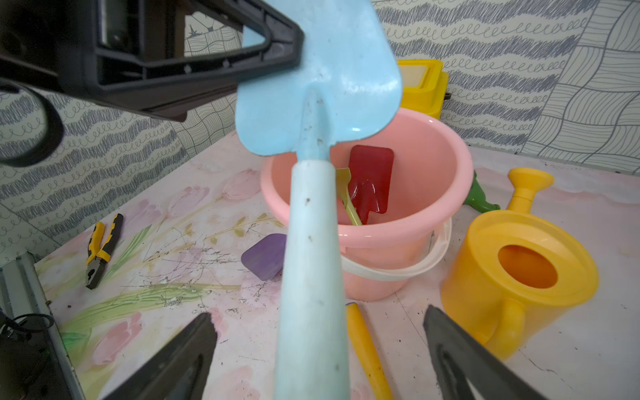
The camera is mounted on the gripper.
Fingertips: closer than 6 in to the purple scoop at (263, 259)? Yes or no?
=> No
Does the yellow watering can at (523, 272) appear on the right-hand side relative to the gripper? Yes or no?
=> Yes
Is the pink bucket at (383, 247) sitting left or right of the fingertips?
=> Right.
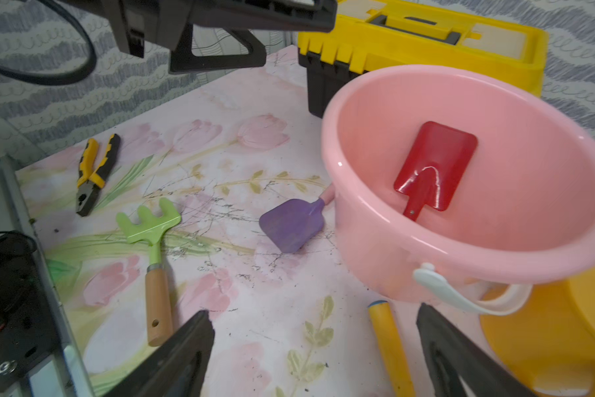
Fingertips: closer than 4.1 in to the wooden handle at (158, 296)? Yes or no?
=> No
Does the yellow watering can at (563, 343) appear on the right-hand side relative to the gripper? Yes or no?
=> Yes
Is the pink bucket at (532, 222) sitting left or right of the fingertips?
=> Right.
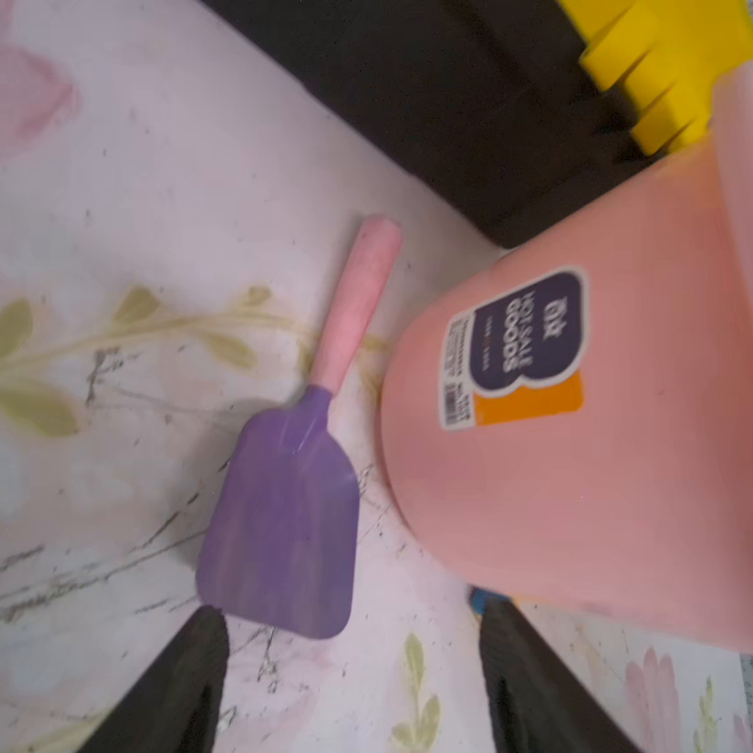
Fingertips: closer than 6.1 in to the purple scoop at (281, 538)? Yes or no?
=> Yes
